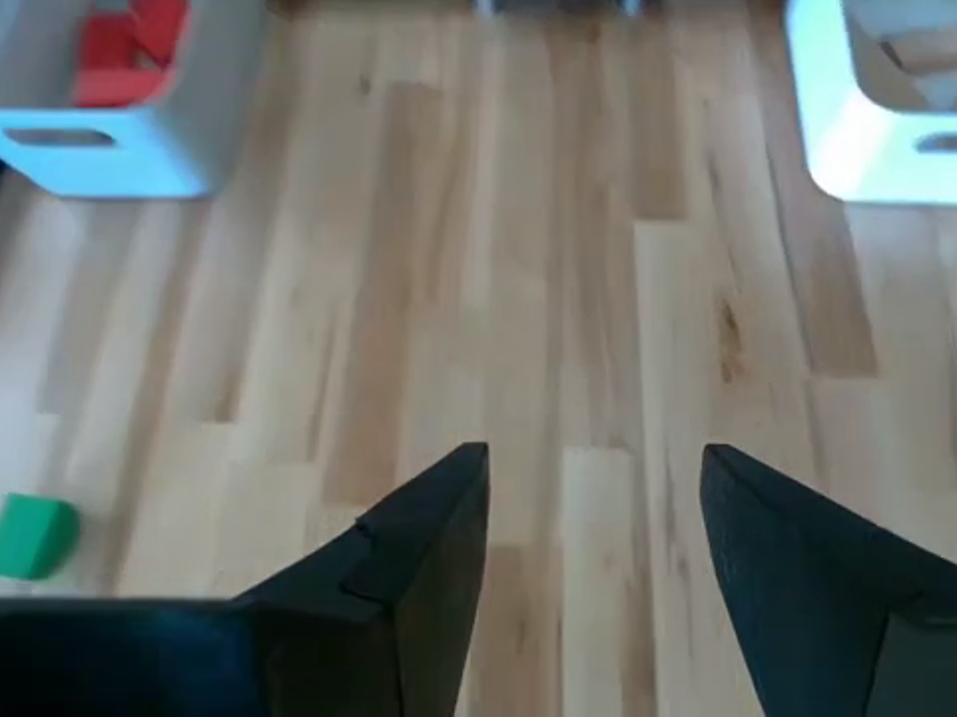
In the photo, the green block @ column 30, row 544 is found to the left of the gripper.
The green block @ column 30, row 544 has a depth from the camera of 311 mm.
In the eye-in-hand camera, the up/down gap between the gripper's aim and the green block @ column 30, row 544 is 133 mm down.
